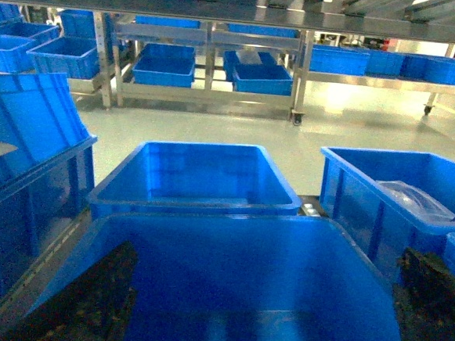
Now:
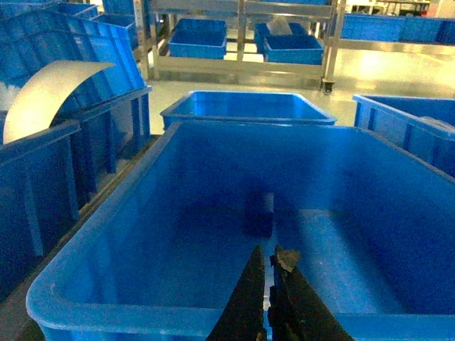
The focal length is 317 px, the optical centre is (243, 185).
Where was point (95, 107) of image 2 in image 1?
[2, 189]
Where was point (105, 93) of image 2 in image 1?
[21, 163]
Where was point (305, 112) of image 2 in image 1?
[269, 174]
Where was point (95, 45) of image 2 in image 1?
[13, 104]
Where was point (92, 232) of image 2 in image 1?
out of view
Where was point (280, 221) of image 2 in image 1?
[233, 333]
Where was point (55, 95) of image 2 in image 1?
out of view
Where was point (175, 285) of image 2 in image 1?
out of view
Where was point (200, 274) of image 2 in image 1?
out of view
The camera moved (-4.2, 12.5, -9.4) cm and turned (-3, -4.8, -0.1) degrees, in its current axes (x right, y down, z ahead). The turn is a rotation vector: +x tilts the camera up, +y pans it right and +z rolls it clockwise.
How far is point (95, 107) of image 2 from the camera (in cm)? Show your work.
Same point in image 1: (2, 189)
Lens distortion: small
Without the rotation = (2, 189) rotated by (3, 4.8, 0.1) degrees = (41, 172)
Shift in y = 172 - 107 = 65 px
Pixels from centre = 172 - 185 = -13 px
Depth = (focal length * move down - pixels from centre * move ahead) / shift = (317 * 12.5 - (-13) * (-9.4)) / 65 = (3962.5 - 122.2) / 65 = 3840.3 / 65 = 59.1 cm
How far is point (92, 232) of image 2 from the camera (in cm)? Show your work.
Same point in image 1: out of view, so can't triangulate
Depth by eye ~ 20.2 cm
